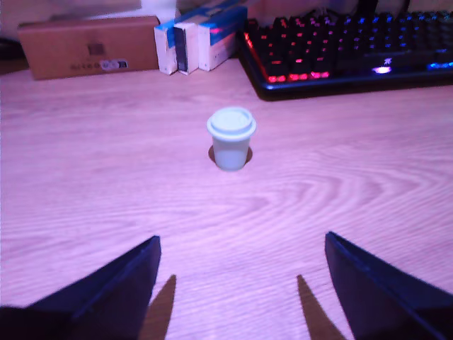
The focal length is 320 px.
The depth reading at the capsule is 0.225 meters.
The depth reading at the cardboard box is 0.351 meters.
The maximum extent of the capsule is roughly 0.048 meters.
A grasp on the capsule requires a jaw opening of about 0.031 meters.
